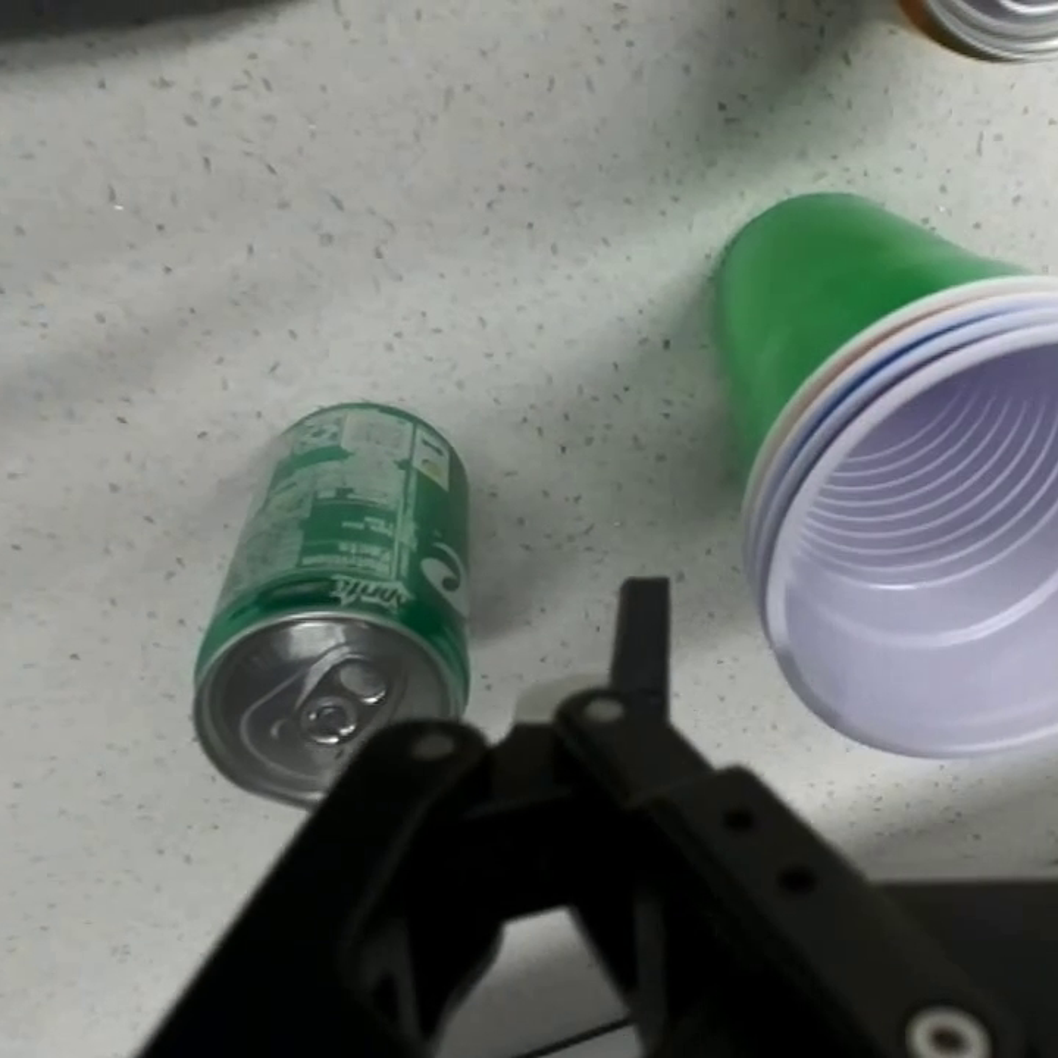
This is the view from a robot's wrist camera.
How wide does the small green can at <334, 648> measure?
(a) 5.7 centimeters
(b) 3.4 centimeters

(a)

